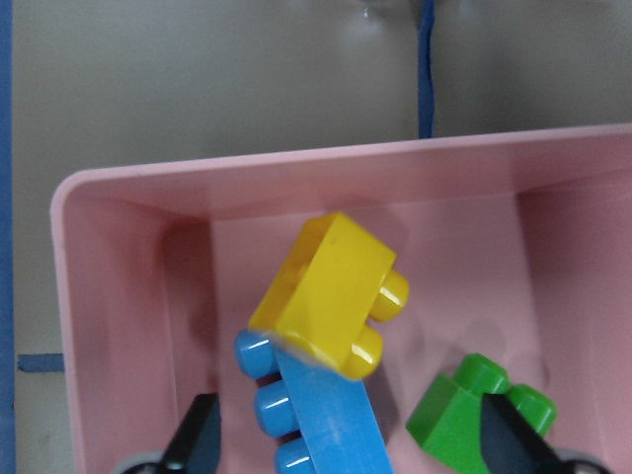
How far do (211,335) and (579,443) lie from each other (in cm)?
22.8

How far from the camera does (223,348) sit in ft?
0.86

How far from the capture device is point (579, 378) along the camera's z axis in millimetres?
275

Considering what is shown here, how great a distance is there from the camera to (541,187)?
0.897 feet

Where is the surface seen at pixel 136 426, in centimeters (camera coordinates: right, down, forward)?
(-8.1, 8.4, 20.5)

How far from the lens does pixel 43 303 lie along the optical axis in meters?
0.26

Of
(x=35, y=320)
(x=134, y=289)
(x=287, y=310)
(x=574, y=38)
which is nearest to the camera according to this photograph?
(x=287, y=310)

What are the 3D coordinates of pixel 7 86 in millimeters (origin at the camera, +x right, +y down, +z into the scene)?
(-182, -89, 267)

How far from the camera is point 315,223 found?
0.22 metres

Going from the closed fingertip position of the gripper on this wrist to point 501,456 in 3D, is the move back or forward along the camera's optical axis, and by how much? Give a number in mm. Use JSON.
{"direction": "back", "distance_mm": 30}

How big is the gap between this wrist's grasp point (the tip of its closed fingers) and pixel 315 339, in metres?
0.04

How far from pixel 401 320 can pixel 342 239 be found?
0.09 metres

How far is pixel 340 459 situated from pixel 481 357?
91 millimetres

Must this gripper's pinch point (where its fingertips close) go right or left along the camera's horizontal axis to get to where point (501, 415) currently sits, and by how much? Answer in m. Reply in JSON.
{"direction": "right", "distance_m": 0.040}

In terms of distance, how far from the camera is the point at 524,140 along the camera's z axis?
0.17 metres

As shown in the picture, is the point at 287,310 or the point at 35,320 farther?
the point at 35,320

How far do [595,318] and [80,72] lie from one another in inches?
13.44

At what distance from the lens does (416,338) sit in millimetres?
270

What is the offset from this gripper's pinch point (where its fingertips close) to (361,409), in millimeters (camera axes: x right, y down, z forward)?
(10, 29, 73)

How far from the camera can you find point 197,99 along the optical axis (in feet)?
0.90

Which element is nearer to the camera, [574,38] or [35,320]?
[35,320]

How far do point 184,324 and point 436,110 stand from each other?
0.648 ft

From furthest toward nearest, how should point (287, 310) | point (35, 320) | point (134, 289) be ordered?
point (35, 320) → point (134, 289) → point (287, 310)

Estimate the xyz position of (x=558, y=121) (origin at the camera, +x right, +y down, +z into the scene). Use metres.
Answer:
(0.149, -0.073, 0.284)

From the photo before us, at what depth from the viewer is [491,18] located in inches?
11.24

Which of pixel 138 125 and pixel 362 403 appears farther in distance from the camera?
pixel 138 125
